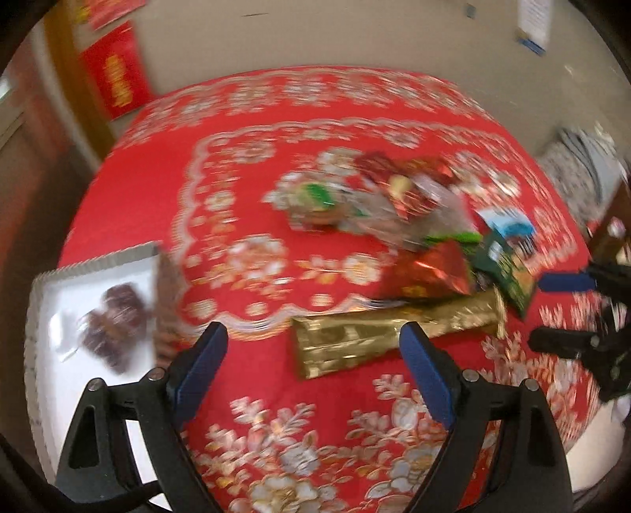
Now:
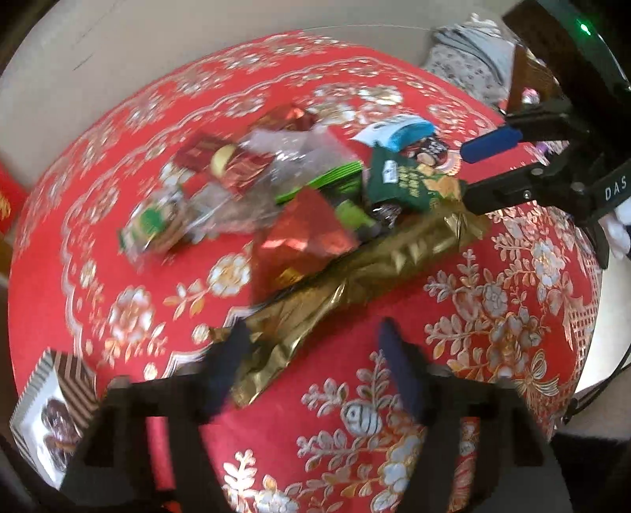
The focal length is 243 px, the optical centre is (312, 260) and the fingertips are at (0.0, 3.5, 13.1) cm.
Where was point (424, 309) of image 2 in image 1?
[474, 357]
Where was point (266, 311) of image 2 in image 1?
[383, 308]
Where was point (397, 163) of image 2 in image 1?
[501, 247]
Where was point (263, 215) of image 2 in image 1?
[406, 239]
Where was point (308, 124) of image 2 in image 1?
[449, 182]
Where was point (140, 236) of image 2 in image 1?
[309, 204]
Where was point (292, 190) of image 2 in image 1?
[439, 234]
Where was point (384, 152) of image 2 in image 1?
[495, 234]
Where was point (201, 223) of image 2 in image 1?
[359, 220]
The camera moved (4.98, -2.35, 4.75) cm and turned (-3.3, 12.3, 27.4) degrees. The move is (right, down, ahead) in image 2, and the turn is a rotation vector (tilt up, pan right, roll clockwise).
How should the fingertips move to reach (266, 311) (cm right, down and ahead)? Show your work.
Same point in image 1: (383, 308)
Lens distortion: too large to triangulate
Depth: about 12.1 cm
Right of the camera = (x - centre x) * depth / focal length = (266 - 312) * 12.1 / 243 = -2.3 cm
Down from the camera = (y - centre y) * depth / focal length = (311 - 260) * 12.1 / 243 = 2.5 cm
From the fingertips = (right, down, depth) - fingertips = (-2.3, 2.5, 12.1) - (0.0, 3.5, 13.1) = (-2.3, -1.0, -1.0) cm
Is that point where the fingertips would close? maybe
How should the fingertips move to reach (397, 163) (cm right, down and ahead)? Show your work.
Same point in image 1: (501, 247)
Lens distortion: too large to triangulate
Depth: about 16.5 cm
Right of the camera: about 6.4 cm
Down from the camera: about -7.3 cm
From the fingertips = (right, down, depth) - fingertips = (6.4, -7.3, 16.5) - (0.0, 3.5, 13.1) = (6.4, -10.8, 3.4) cm
Is that point where the fingertips would close? no
